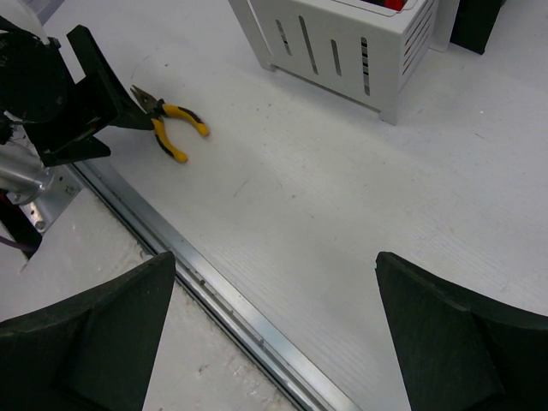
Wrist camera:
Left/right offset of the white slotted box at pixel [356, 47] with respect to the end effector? right 6.8 cm
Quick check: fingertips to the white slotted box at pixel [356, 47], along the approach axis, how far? approx. 20.0 cm
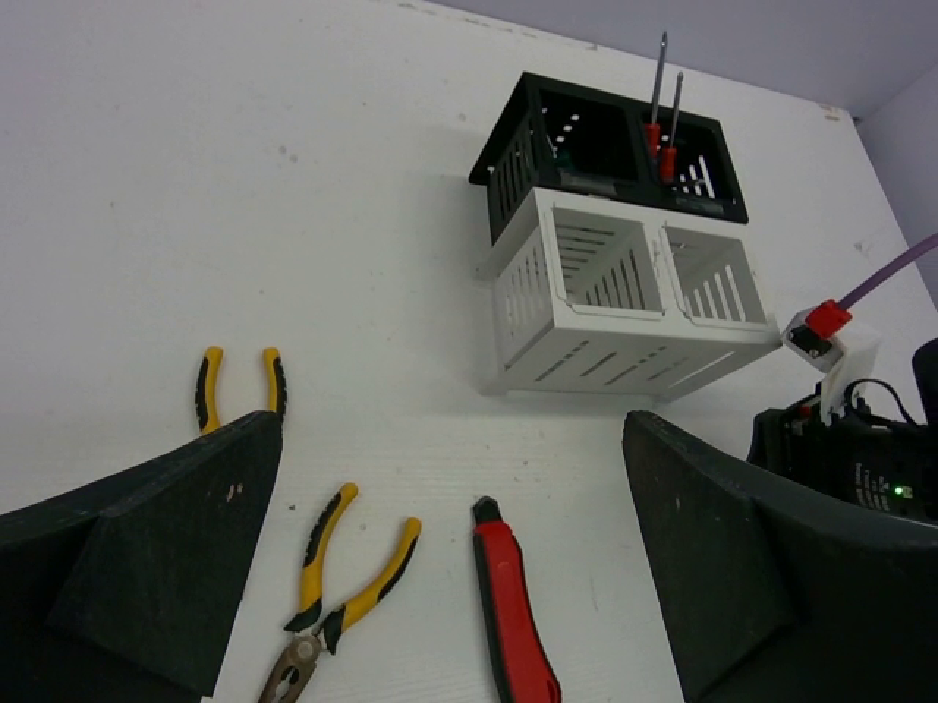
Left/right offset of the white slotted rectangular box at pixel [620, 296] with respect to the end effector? right 11.6 cm
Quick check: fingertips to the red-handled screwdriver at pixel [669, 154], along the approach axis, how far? approx. 33.3 cm
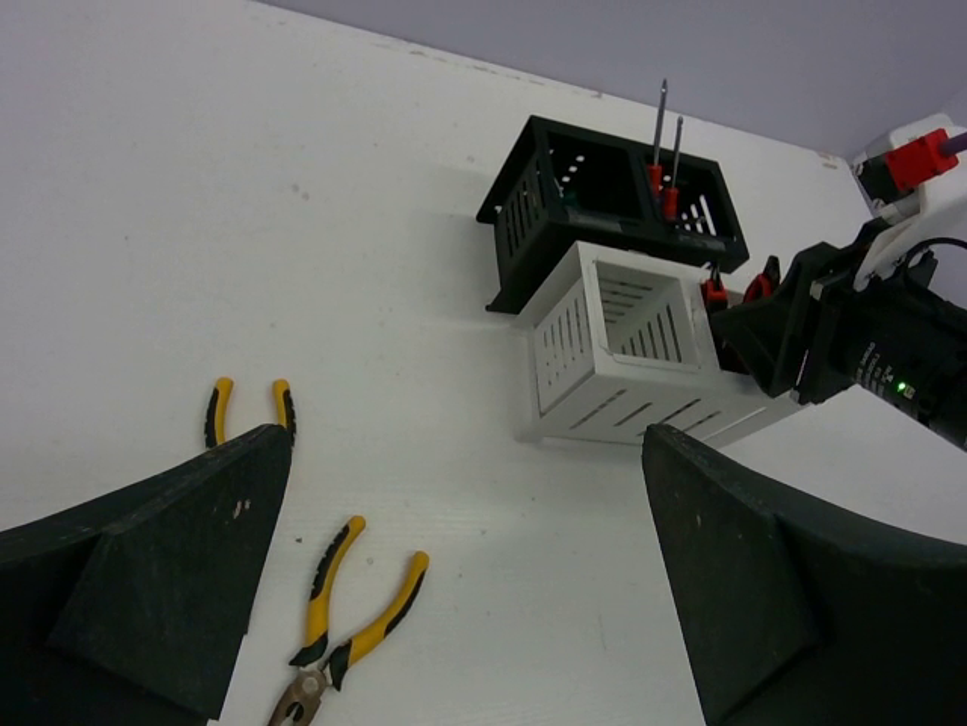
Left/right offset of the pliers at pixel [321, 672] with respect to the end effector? left 9.4 cm
